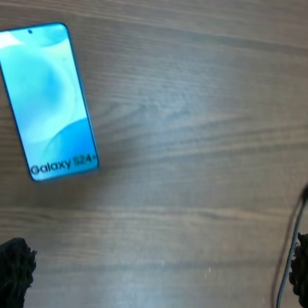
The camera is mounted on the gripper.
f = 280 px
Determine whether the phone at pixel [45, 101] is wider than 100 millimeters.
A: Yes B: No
B

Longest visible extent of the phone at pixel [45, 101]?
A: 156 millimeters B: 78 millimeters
A

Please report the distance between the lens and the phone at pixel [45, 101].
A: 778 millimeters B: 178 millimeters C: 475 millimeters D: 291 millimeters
D

